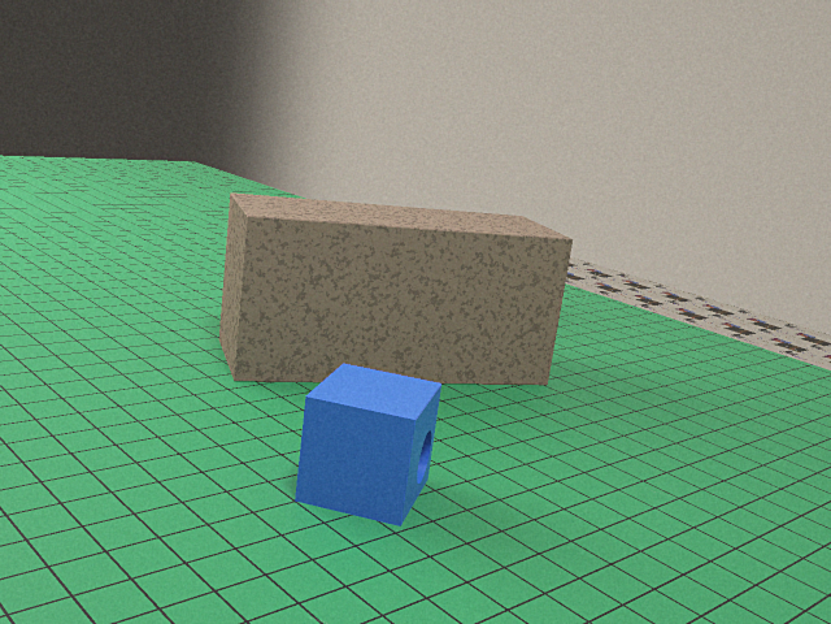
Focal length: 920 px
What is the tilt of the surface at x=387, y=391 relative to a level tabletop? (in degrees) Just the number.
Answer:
0
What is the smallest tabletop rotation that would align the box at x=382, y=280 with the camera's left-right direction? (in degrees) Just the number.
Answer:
18
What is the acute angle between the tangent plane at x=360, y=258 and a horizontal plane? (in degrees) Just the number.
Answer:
90
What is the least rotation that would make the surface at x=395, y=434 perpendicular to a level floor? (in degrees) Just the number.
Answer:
0
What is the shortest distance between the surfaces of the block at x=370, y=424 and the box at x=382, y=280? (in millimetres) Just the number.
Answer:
125
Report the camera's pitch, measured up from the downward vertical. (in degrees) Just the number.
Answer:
75
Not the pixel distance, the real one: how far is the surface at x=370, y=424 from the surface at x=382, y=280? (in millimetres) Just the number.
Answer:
207
